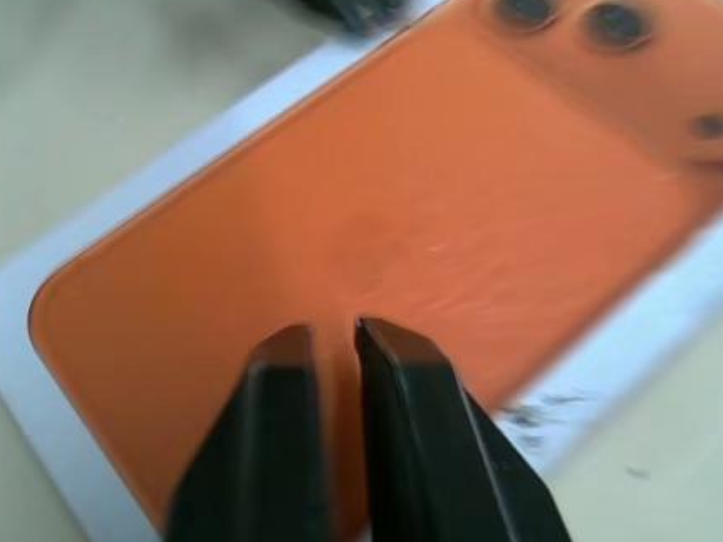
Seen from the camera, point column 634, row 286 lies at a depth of 11 centimeters.
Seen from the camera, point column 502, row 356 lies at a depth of 11 centimeters.
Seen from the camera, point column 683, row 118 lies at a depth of 13 centimeters.
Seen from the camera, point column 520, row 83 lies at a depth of 13 centimeters.
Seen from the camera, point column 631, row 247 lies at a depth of 12 centimeters.
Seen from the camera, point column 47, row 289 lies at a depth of 11 centimeters.
